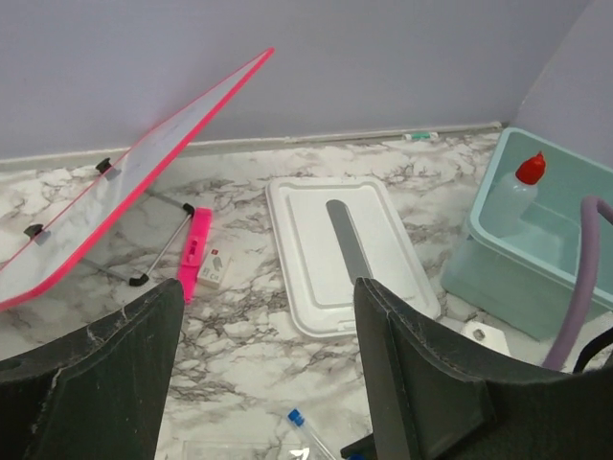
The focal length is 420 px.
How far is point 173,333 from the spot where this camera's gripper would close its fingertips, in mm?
37

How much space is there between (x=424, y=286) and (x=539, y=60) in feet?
2.004

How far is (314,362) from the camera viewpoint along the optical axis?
1.679 feet

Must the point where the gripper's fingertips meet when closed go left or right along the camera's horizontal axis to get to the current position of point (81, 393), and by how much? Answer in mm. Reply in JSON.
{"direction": "left", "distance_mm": 27}

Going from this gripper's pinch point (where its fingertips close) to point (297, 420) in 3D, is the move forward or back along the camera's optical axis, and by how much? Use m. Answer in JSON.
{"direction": "forward", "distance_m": 0.310}

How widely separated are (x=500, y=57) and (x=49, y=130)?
0.838m

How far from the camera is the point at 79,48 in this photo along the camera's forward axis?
55.4cm

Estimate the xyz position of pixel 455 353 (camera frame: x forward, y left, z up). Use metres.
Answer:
(0.081, -0.029, -0.024)

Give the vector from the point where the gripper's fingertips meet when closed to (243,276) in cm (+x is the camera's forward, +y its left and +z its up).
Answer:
(42.6, 7.5, -4.4)

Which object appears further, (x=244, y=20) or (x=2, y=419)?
(x=244, y=20)

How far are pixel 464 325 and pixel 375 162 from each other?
1.136 ft

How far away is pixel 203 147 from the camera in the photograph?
73.3cm

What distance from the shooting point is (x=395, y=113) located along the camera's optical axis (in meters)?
0.857

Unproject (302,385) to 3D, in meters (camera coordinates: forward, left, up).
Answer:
(0.491, 0.006, -0.185)

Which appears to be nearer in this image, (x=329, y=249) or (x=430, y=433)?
(x=430, y=433)

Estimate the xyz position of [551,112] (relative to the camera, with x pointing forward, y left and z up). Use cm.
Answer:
(91.2, -52.9, 25.4)

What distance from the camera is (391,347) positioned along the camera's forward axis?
0.330 ft

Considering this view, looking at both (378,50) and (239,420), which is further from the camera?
(378,50)

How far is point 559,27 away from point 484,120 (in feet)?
0.728

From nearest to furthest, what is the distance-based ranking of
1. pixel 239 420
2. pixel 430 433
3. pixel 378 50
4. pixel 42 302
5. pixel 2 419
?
pixel 2 419 → pixel 430 433 → pixel 239 420 → pixel 42 302 → pixel 378 50

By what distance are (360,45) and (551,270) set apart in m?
0.463

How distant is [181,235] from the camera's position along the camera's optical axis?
59.8 centimetres

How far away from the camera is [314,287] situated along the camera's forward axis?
56.6 cm

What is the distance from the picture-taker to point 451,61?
80.5 cm

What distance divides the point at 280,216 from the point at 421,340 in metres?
0.558

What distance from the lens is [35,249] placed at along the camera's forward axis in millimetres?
512

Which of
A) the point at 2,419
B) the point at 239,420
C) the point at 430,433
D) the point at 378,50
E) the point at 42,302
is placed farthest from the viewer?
the point at 378,50
